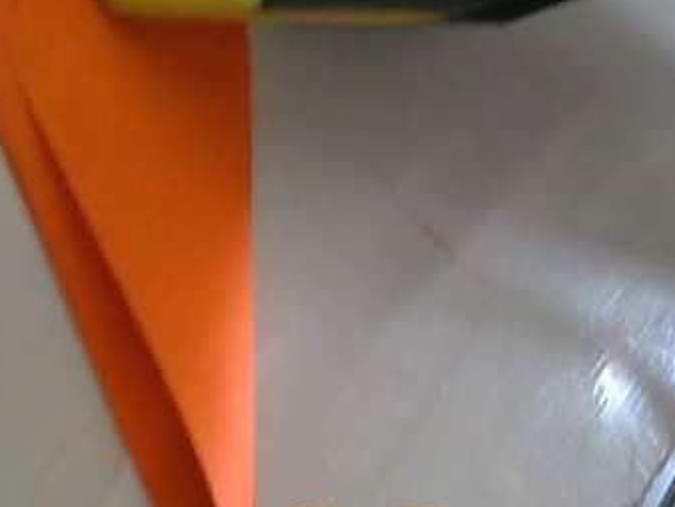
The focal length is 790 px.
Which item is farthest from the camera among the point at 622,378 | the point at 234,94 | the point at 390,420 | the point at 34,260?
the point at 622,378

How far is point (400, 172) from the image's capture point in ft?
0.624

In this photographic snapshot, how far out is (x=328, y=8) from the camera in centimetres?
12.1

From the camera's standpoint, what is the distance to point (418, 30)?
0.195m

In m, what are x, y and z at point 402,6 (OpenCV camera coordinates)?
(0.010, -0.038, 0.120)

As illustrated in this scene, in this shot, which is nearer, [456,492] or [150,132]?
[150,132]

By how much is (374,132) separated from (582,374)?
100 mm

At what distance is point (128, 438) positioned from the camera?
0.147 meters

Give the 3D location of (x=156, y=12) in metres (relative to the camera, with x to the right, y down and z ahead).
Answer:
(-0.031, -0.042, 0.136)

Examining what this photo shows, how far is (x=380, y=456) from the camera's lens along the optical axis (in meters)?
0.184

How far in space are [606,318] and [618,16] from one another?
0.312 feet

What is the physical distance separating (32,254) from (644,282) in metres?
0.188

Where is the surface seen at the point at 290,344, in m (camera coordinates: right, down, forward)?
(-0.010, 0.020, 0.171)

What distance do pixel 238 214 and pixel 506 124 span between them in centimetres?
8.8

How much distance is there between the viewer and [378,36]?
187 millimetres

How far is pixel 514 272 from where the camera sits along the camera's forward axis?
0.214m

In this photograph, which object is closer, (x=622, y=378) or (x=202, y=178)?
(x=202, y=178)

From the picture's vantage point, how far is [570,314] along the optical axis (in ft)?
0.746

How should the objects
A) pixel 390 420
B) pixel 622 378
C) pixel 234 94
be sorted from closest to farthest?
pixel 234 94 → pixel 390 420 → pixel 622 378

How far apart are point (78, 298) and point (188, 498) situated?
0.147ft

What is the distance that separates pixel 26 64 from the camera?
13.9 centimetres

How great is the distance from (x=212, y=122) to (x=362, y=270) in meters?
0.049

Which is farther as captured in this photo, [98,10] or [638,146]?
[638,146]
